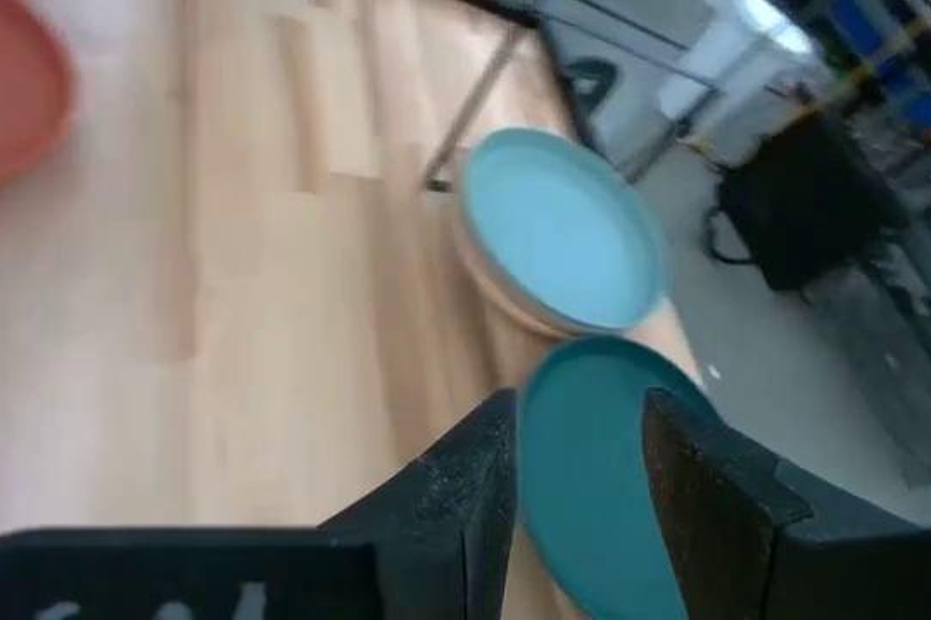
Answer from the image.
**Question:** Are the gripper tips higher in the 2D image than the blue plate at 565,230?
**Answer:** no

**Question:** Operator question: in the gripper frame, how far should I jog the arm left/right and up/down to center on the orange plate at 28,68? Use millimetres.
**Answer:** 322 mm left, then 77 mm up

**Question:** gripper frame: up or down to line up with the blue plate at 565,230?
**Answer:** down

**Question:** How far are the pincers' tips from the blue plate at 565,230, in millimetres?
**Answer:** about 383 mm

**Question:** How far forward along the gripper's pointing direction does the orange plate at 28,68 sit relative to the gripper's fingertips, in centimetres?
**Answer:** about 27.7 cm

